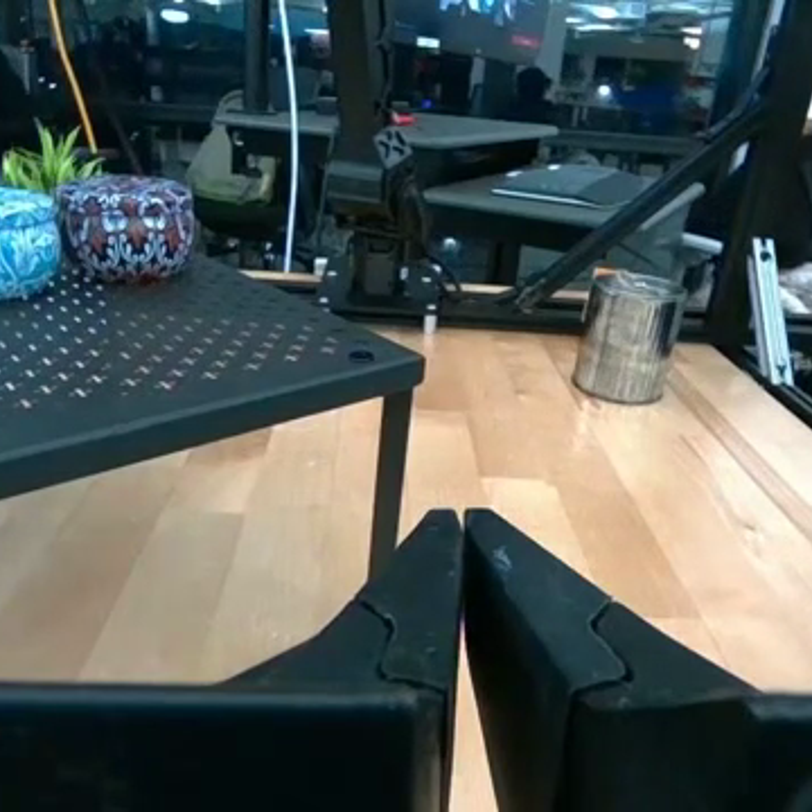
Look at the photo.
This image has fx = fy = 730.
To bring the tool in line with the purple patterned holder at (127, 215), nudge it left.
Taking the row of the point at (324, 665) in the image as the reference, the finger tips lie above it.
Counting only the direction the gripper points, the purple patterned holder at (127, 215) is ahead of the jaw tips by 23.3 centimetres.
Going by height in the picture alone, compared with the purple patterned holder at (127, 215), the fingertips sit lower.
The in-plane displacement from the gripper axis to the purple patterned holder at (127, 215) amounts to 12.5 centimetres left and 2.8 centimetres up.
